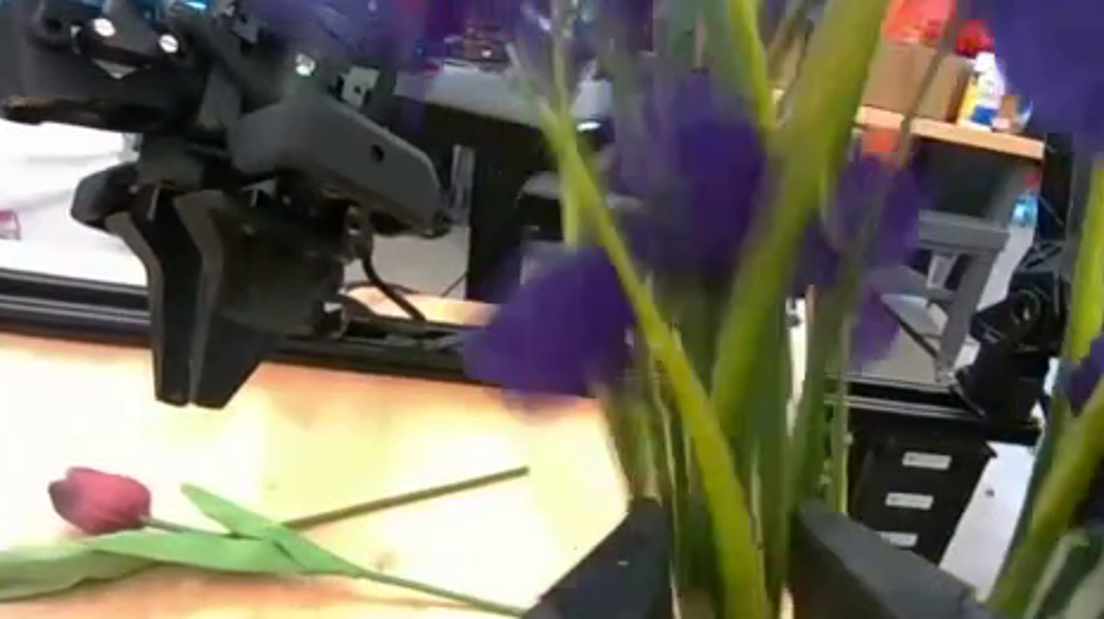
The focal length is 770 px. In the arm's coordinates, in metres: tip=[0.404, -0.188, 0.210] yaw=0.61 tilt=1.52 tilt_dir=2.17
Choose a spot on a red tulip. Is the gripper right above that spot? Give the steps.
Red tulip: pixel (100, 501)
Spot straight below the gripper: (730, 551)
Gap right in the image ≈ -0.245 m
Gap up in the image ≈ 0.224 m
Image right, in the arm's axes = (cos(yaw), sin(yaw)) = (cos(0.61), sin(0.61)) = (0.820, 0.573)
Image up, in the arm's axes = (-sin(yaw), cos(yaw)) = (-0.573, 0.820)
Move = gap right × image right + gap up × image up = -0.245 × (0.820, 0.573) + 0.224 × (-0.573, 0.820) = (-0.329, 0.043) m
Target = tip + move = (0.404, -0.188) + (-0.329, 0.043) = (0.075, -0.145) m
Length of the move = √((-0.329)² + 0.043²) = 0.332 m
Lined up (within 0.02 m)? 0.332 ≥ 0.02, so no
